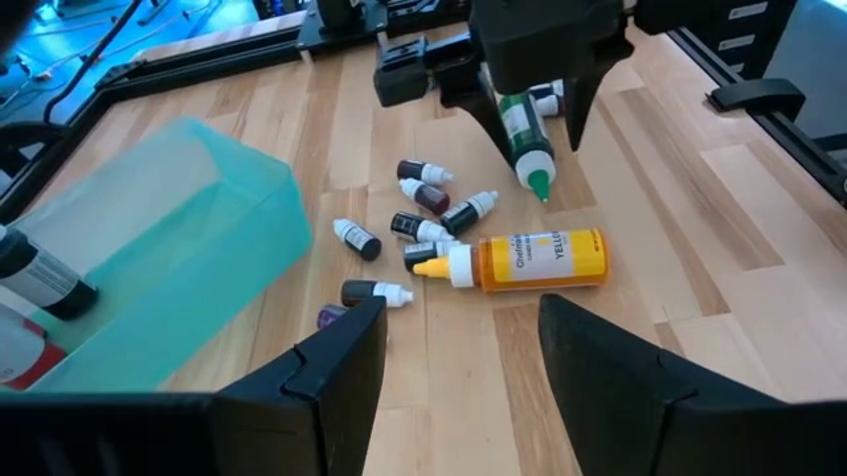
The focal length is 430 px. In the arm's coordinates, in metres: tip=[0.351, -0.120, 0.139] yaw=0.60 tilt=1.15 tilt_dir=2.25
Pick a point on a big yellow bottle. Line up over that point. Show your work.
Big yellow bottle: pixel (531, 258)
Where the gripper would land: below the picture
Offset right in the picture ≈ 0.035 m
Offset up in the picture ≈ 0.110 m
Picture right, in the arm's axes = (cos(yaw), sin(yaw)) = (cos(0.60), sin(0.60)) = (0.825, 0.565)
Picture up, in the arm's axes = (-sin(yaw), cos(yaw)) = (-0.565, 0.825)
Move = offset right × picture right + offset up × picture up = 0.035 × (0.825, 0.565) + 0.110 × (-0.565, 0.825) = (-0.033, 0.111) m
Goal = tip + move = (0.351, -0.120) + (-0.033, 0.111) = (0.318, -0.009) m
Distance to move = √((-0.033)² + 0.111²) = 0.116 m
Lined up before the move (within 0.02 m)? 0.116 ≥ 0.02, so no
